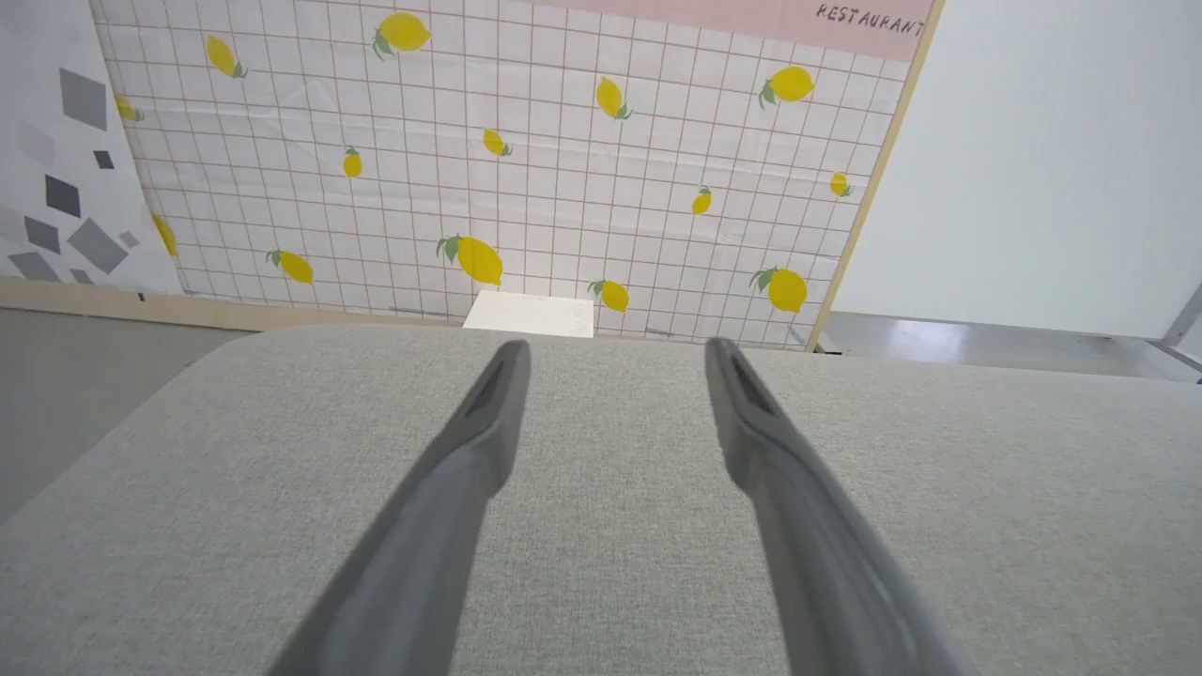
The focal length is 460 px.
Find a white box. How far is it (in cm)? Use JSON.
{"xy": [531, 314], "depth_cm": 83.6}
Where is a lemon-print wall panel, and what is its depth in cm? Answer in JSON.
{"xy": [526, 169], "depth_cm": 77.8}
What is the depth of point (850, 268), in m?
1.079
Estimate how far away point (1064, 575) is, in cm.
21.2
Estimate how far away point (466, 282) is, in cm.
88.2
